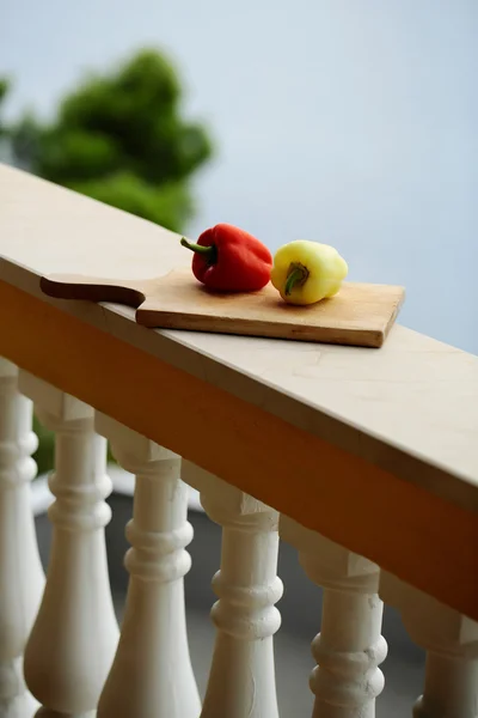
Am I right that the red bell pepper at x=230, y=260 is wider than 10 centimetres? no
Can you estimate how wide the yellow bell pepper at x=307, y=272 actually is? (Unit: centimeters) 6 centimetres
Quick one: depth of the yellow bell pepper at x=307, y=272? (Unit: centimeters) 155 centimetres
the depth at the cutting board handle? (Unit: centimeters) 160 centimetres
